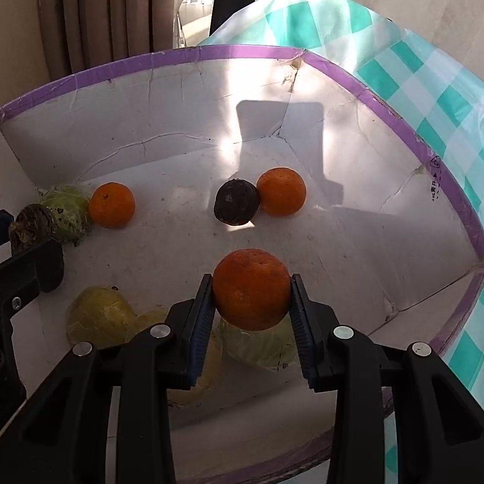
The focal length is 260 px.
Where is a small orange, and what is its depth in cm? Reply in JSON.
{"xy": [111, 203], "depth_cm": 19.3}
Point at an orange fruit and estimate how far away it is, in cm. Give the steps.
Position in the image: (250, 282)
Edge pixels: (251, 248), (251, 330)
Span in the image = 330 − 248 = 82 px
Actual span ≈ 3.6 cm
Depth = focal length × actual span ÷ span in the image = 260 × 3.6 ÷ 82 = 11.4 cm
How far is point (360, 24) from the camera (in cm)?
24.2
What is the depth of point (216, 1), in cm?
30.6
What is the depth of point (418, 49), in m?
0.32
